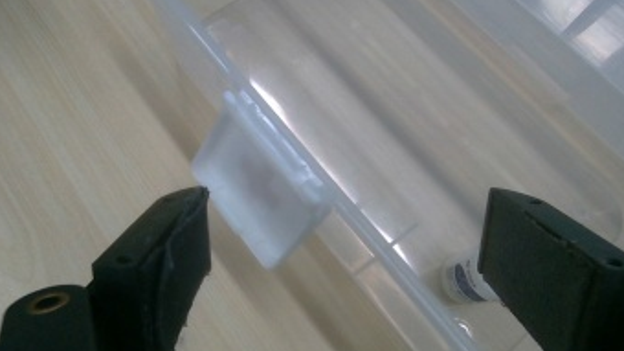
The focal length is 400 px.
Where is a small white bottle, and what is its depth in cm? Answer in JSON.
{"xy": [467, 289], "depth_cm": 21.1}
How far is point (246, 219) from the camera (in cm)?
19.4
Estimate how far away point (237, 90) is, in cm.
16.8
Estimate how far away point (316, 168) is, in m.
0.157
